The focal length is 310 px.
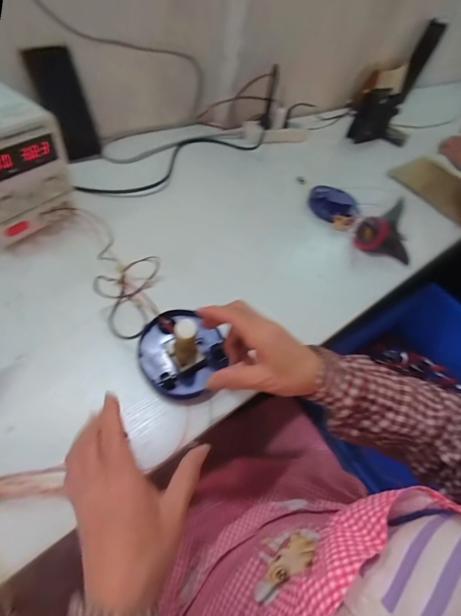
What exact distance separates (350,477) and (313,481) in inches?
2.48

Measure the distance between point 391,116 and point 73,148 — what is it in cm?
83.7

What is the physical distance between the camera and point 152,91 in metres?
0.63

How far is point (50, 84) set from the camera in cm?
50.6

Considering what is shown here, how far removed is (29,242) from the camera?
1.477 feet

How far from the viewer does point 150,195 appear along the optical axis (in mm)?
563

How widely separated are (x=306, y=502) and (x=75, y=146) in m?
0.72

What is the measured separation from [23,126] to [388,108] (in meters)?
0.90

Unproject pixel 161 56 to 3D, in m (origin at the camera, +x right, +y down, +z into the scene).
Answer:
(-0.133, -0.484, 0.588)

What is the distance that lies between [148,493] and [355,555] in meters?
0.15

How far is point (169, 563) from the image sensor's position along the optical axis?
22.1 centimetres

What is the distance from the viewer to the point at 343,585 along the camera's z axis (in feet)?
0.64

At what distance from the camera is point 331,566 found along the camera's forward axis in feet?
0.69

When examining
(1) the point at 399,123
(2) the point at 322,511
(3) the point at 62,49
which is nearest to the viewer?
(2) the point at 322,511

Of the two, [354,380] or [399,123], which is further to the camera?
[399,123]

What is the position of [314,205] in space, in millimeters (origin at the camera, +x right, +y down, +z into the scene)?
(171, -210, 624)

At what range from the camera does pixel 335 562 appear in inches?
8.38

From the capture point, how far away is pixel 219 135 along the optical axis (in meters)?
0.72

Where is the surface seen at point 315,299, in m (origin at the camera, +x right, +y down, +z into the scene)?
(0.177, -0.018, 0.635)

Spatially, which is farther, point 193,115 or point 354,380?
point 193,115

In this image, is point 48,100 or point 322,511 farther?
point 48,100

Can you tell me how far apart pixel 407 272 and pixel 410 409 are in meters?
0.35

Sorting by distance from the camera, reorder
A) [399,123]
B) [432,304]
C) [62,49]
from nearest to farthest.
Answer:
[62,49], [432,304], [399,123]
